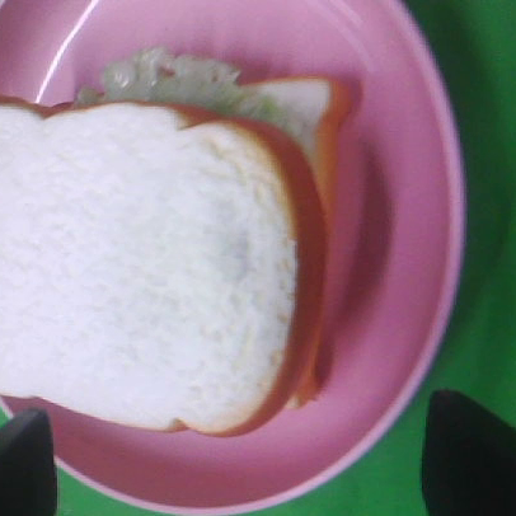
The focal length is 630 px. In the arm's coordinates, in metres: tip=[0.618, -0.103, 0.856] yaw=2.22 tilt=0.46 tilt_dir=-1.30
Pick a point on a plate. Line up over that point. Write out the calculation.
Plate: at (397, 242)
Going straight down, the gripper lands at: (353, 317)
Offset right in the image ≈ 0.013 m
Offset up in the image ≈ 0.028 m
Image right, in the arm's axes = (cos(yaw), sin(yaw)) = (cos(2.22), sin(2.22)) = (-0.605, 0.797)
Image up, in the arm's axes = (-sin(yaw), cos(yaw)) = (-0.797, -0.605)
Move = offset right · image right + offset up · image up = 0.013 · (-0.605, 0.797) + 0.028 · (-0.797, -0.605) = (-0.030, -0.007) m
Target = tip + move = (0.618, -0.103) + (-0.030, -0.007) = (0.588, -0.110) m
Distance to move = √((-0.030)² + (-0.007)²) = 0.031 m
Already lined up (within 0.02 m)? 0.031 ≥ 0.02, so no
